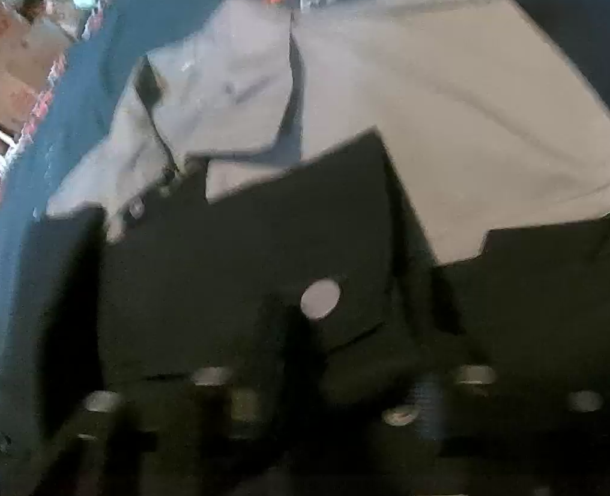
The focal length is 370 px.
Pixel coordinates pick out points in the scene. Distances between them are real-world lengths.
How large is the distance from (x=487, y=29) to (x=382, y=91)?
0.06 m

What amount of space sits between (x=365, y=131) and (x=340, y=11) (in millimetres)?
109

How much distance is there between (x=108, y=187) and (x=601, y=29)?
339mm

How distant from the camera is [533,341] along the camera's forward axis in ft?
0.32

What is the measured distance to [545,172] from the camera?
0.349ft

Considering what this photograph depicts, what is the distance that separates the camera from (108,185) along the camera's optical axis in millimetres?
267

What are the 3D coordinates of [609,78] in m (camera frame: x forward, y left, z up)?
(0.099, -0.121, 0.066)

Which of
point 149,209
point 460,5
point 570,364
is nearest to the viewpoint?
point 570,364

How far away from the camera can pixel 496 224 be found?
0.11 m

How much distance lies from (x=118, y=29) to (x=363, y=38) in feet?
2.19

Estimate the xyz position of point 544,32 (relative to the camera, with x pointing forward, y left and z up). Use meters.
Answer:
(0.121, -0.108, 0.098)

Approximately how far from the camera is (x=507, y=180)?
11.4cm

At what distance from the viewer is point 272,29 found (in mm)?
216

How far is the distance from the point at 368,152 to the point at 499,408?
0.356 feet

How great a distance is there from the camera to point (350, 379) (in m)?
0.11

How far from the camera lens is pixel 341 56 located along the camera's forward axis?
0.18m

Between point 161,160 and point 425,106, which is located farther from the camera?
point 161,160

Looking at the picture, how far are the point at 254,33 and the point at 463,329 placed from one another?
228 millimetres

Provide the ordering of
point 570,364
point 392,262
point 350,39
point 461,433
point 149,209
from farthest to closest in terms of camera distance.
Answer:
point 149,209, point 350,39, point 392,262, point 570,364, point 461,433

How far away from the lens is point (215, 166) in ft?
0.66

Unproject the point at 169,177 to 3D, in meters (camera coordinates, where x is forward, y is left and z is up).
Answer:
(0.220, 0.086, 0.043)

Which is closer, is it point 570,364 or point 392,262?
point 570,364

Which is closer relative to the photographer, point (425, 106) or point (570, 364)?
point (570, 364)
